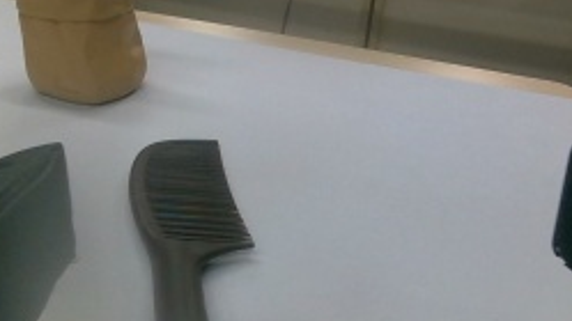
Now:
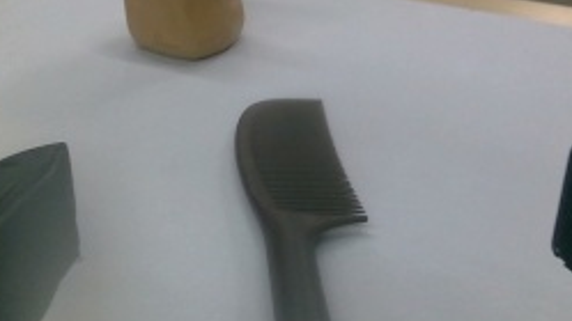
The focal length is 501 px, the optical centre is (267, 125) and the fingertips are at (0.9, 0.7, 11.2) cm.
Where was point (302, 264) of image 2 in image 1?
[187, 288]
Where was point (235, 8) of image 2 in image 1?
[137, 56]
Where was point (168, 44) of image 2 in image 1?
[68, 89]
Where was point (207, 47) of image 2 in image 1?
[108, 92]
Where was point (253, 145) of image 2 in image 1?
[147, 180]
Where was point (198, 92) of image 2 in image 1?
[96, 135]
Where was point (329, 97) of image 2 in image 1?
[226, 138]
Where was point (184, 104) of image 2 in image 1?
[81, 145]
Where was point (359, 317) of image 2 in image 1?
out of view
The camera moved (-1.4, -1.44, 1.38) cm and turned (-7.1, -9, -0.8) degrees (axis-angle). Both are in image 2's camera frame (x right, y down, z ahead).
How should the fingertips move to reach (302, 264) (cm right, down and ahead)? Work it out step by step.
Match in image 1: (187, 288)
Lens distortion: small
With the camera's turn undone = (187, 288) rotated by (7.1, 9, 0.8) degrees = (266, 219)
Disparity in y = 219 − 264 = -45 px
Pixels from centre = 219 − 125 = 94 px
Depth = (focal length × move down − pixels from centre × move ahead) / disparity = (501 × (-1.44) − 94 × 1.38) / (-45) = (-721.44 − 129.72) / (-45) = -851.16 / (-45) = 18.9 cm
Right of the camera = (x − centre x) × depth / focal length = (302 − 267) × 18.9 / 501 = 1.3 cm
Down from the camera = (y − centre y) × depth / focal length = (264 − 125) × 18.9 / 501 = 5.2 cm
From the fingertips = (right, down, depth) − fingertips = (1.3, 5.2, 18.9) − (0.9, 0.7, 11.2) = (0.4, 4.5, 7.7) cm
If I closed now, would that point be between the fingertips? no
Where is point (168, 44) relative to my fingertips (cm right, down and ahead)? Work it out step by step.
Match in image 1: (68, 89)
Lens distortion: small
With the camera's turn undone = (68, 89) rotated by (7.1, 9, 0.8) degrees = (153, 27)
Disparity in y = 27 − 44 = -17 px
Pixels from centre = 27 − 125 = -98 px
Depth = (focal length × move down − pixels from centre × move ahead) / disparity = (501 × (-1.44) − (-98) × 1.38) / (-17) = (-721.44 − (-135.24)) / (-17) = -586.2 / (-17) = 34.5 cm
Right of the camera = (x − centre x) × depth / focal length = (168 − 267) × 34.5 / 501 = -6.8 cm
Down from the camera = (y − centre y) × depth / focal length = (44 − 125) × 34.5 / 501 = -5.6 cm
From the fingertips = (right, down, depth) − fingertips = (-6.8, -5.6, 34.5) − (0.9, 0.7, 11.2) = (-7.7, -6.3, 23.3) cm
If I closed now, would that point be between the fingertips? no
